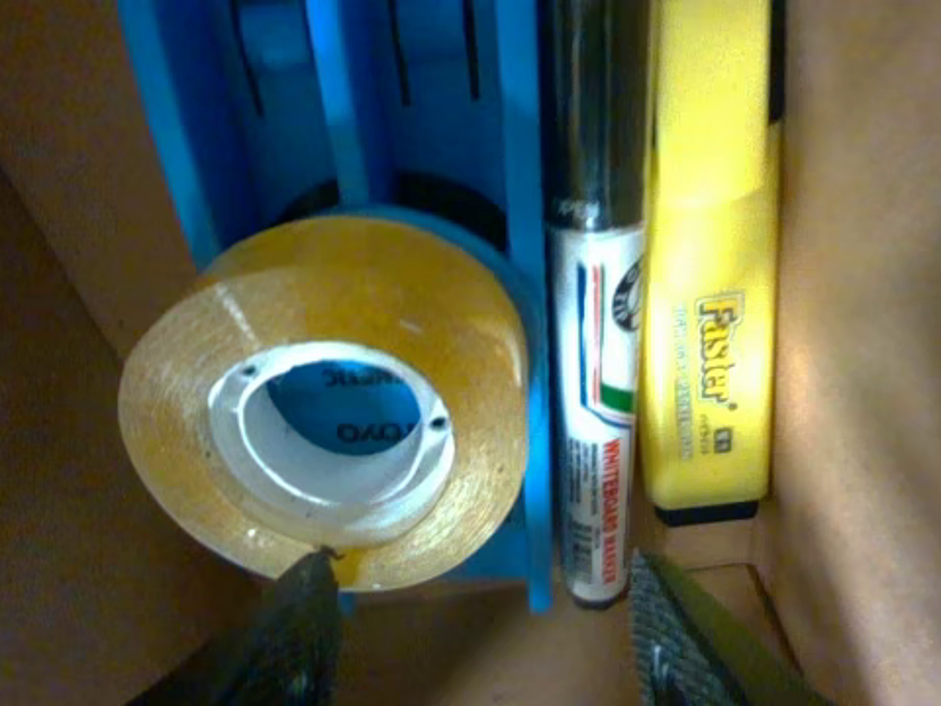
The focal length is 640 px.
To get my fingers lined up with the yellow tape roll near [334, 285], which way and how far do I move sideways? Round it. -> Left by 2 centimetres.
